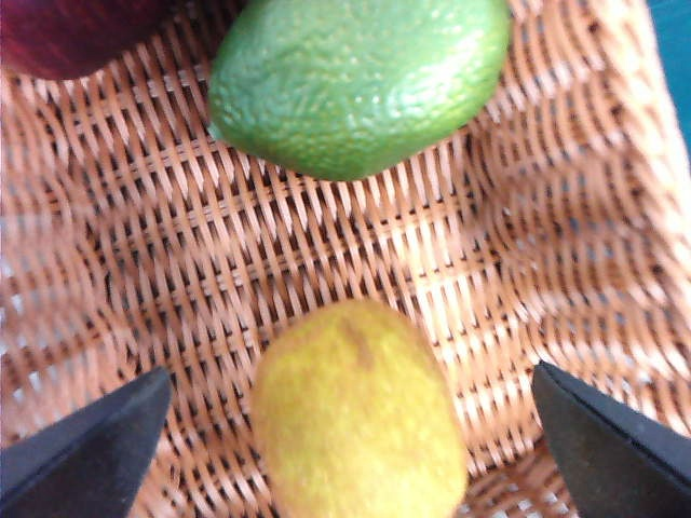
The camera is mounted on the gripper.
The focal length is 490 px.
What's the approach distance from the fingertips to the green fruit at (356,87)? Report lengths in millimetres. -> approx. 25 millimetres
I'm trying to aim at the golden fruit at (356,414) — tell me the sideways and up/down shift. Report lengths in millimetres. -> 0 millimetres left, 11 millimetres down
how far left right up down to get on the green fruit at (356,87)
Report lengths in millimetres. -> 0 millimetres left, 68 millimetres up
